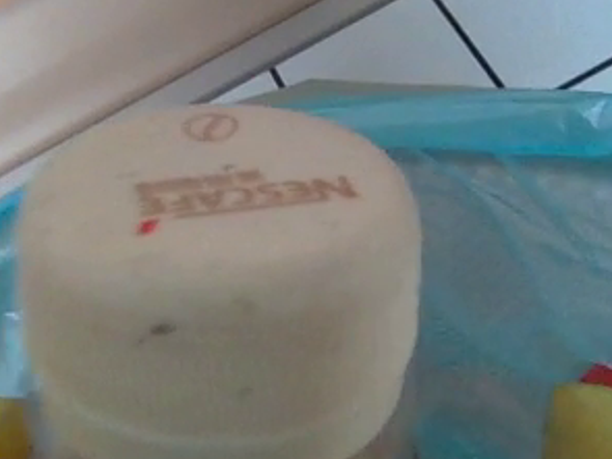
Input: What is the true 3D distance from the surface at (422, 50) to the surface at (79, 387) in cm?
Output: 40.3 cm
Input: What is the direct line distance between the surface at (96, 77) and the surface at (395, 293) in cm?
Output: 43.1 cm
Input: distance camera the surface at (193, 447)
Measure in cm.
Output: 6.7 cm
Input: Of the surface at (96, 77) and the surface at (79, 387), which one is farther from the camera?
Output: the surface at (96, 77)
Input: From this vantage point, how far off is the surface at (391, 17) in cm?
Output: 45.7 cm
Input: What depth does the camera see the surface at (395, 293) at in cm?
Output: 6.7 cm
